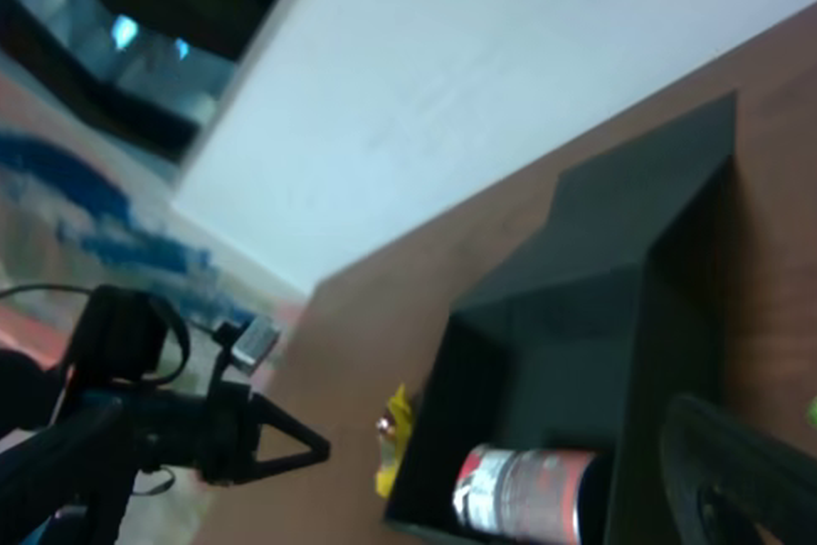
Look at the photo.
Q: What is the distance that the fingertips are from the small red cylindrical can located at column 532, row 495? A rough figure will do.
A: 10 inches
